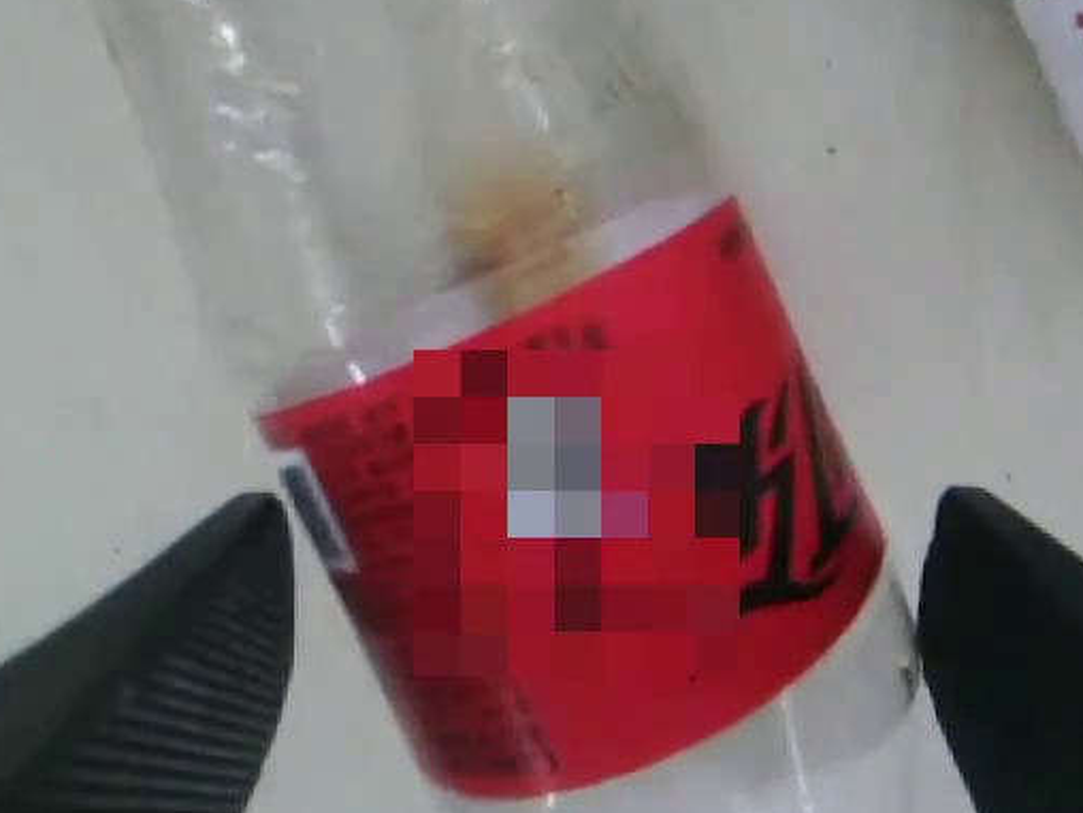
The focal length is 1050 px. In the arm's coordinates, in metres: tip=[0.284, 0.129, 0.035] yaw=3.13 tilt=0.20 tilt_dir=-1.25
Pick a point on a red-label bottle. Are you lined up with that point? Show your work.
Red-label bottle: at (578, 562)
Going straight down, the gripper lands at: (609, 564)
Offset right in the picture ≈ -0.002 m
Offset up in the picture ≈ 0.009 m
Picture right, in the arm's axes = (cos(yaw), sin(yaw)) = (cos(3.13), sin(3.13)) = (-1.000, 0.012)
Picture up, in the arm's axes = (-sin(yaw), cos(yaw)) = (-0.012, -1.000)
Move = offset right × picture right + offset up × picture up = -0.002 × (-1.000, 0.012) + 0.009 × (-0.012, -1.000) = (0.002, -0.009) m
Goal = tip + move = (0.284, 0.129) + (0.002, -0.009) = (0.286, 0.120) m
Distance to move = √(0.002² + (-0.009)²) = 0.009 m
Lined up (within 0.02 m)? 0.009 < 0.02, so yes
